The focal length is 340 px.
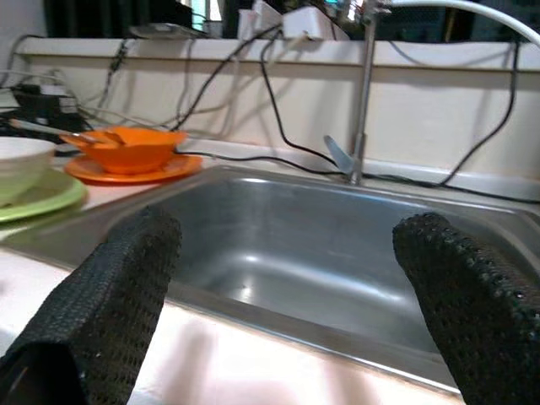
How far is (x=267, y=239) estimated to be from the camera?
0.60 meters

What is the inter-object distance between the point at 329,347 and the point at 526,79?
1.719 ft

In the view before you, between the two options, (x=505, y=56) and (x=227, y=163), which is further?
(x=227, y=163)

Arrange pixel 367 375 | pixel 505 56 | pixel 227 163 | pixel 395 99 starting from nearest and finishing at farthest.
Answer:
1. pixel 367 375
2. pixel 505 56
3. pixel 395 99
4. pixel 227 163

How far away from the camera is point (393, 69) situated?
55.7 centimetres

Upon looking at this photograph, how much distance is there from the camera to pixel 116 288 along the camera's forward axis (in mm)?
65

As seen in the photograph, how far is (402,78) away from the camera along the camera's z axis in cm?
55.7

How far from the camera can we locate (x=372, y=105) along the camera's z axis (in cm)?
58.7

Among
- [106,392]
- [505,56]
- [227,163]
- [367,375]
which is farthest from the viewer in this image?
[227,163]

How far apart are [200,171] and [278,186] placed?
0.14m

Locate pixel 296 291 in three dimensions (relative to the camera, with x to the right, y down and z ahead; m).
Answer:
(0.045, 0.153, 0.560)

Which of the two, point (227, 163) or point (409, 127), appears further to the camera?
point (227, 163)

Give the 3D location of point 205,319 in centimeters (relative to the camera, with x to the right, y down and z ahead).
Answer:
(-4.1, 7.7, 21.6)

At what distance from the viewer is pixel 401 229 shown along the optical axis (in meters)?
0.10

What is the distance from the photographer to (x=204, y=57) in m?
0.66

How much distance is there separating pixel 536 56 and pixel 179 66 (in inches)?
24.39

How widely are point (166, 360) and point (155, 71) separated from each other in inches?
27.46

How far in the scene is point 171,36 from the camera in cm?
64.7

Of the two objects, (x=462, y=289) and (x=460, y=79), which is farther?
(x=460, y=79)

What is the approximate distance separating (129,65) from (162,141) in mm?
272

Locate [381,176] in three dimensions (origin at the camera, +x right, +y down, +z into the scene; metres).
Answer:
(0.198, -0.040, 0.597)

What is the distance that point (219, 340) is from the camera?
0.655 feet

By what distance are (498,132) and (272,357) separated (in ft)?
1.75
